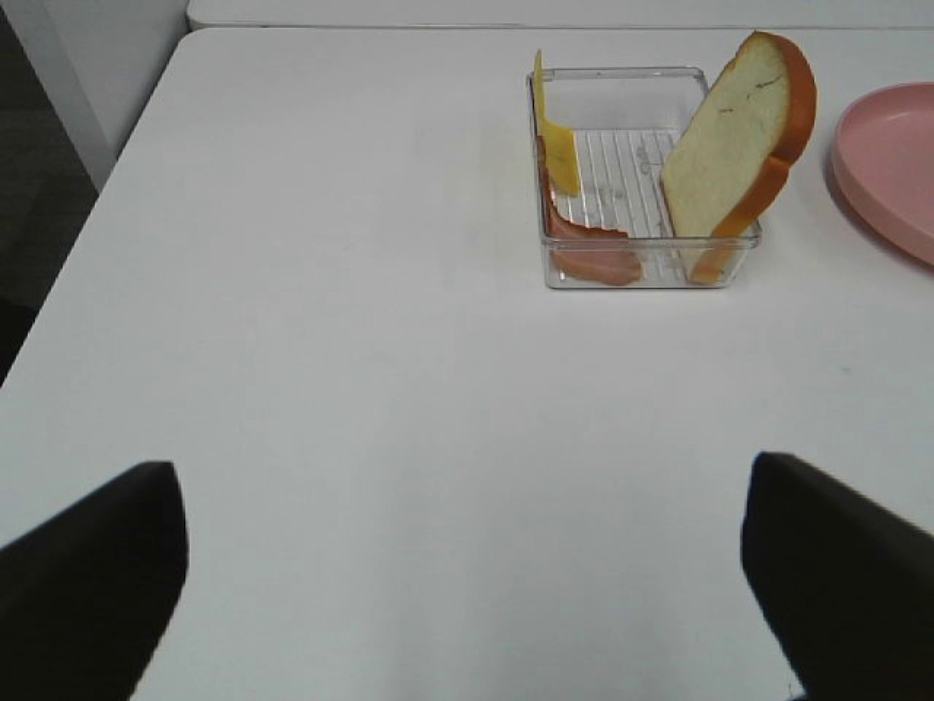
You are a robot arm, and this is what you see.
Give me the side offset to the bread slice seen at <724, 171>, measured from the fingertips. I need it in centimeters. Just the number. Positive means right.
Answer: 16.5
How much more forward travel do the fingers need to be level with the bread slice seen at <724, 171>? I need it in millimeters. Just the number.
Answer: 345
